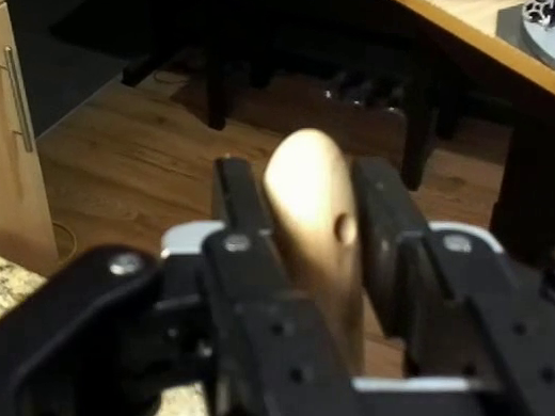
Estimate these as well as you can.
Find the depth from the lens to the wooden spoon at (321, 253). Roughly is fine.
6 in
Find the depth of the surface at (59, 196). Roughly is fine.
71 in
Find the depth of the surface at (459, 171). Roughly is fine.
75 in
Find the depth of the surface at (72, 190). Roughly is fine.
72 in
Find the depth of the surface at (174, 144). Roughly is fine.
77 in
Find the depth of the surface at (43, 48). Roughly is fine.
91 in
